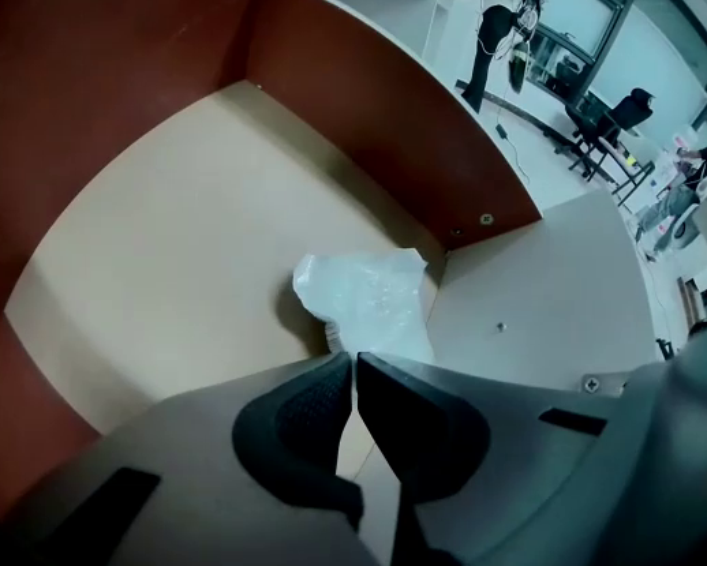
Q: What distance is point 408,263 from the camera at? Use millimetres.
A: 150 millimetres.
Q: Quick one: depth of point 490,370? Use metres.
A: 0.131 metres.
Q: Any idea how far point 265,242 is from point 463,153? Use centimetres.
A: 16.4 centimetres.
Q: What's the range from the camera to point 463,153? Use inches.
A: 5.0 inches.
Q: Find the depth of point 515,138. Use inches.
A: 48.8 inches.
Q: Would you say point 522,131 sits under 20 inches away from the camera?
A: No.
